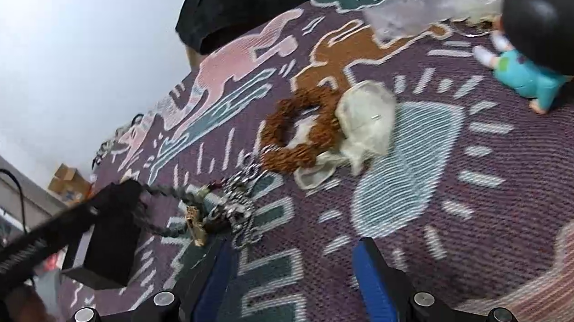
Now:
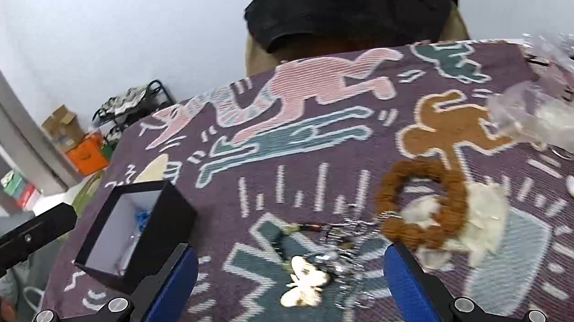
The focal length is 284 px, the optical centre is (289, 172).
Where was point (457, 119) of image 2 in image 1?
[350, 44]
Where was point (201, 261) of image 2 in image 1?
[148, 242]
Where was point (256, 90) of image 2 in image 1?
[189, 89]
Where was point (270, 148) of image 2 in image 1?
[196, 132]
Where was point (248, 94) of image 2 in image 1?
[184, 95]
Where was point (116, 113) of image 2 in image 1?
hidden
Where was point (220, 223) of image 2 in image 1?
[160, 207]
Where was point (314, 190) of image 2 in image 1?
[223, 153]
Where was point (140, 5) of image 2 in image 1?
[102, 50]
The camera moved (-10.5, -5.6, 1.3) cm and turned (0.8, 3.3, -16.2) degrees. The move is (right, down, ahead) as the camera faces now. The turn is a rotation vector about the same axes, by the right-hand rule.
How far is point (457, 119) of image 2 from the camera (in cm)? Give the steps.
Same point in image 1: (350, 44)
Lens distortion: too large to triangulate
Depth ≈ 28.0 cm
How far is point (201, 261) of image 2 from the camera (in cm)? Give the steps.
Same point in image 1: (148, 242)
Lens distortion: too large to triangulate
Depth ≈ 26.4 cm
